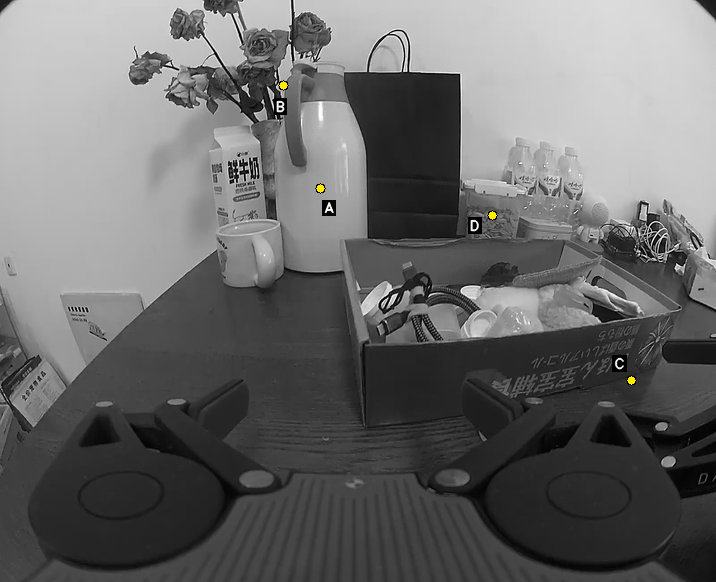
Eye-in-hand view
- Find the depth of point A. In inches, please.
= 17.3
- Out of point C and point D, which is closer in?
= point C
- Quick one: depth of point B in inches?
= 22.4
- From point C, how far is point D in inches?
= 15.6
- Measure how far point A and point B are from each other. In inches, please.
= 12.9
